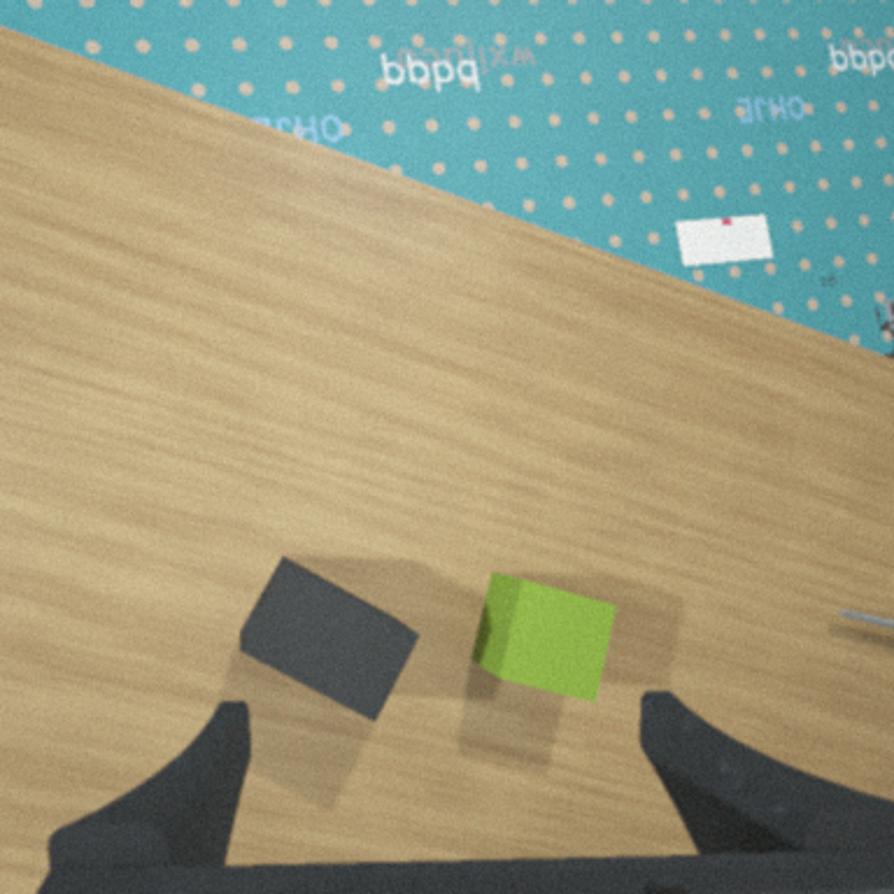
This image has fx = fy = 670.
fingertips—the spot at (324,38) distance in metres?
0.314 m
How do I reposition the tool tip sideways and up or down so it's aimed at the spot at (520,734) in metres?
0.054 m right, 0.109 m down
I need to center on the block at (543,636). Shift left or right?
right
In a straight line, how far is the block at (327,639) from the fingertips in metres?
0.139 m
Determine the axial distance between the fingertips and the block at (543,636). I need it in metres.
0.150 m
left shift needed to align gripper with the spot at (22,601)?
yes
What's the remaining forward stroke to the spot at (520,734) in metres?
0.172 m
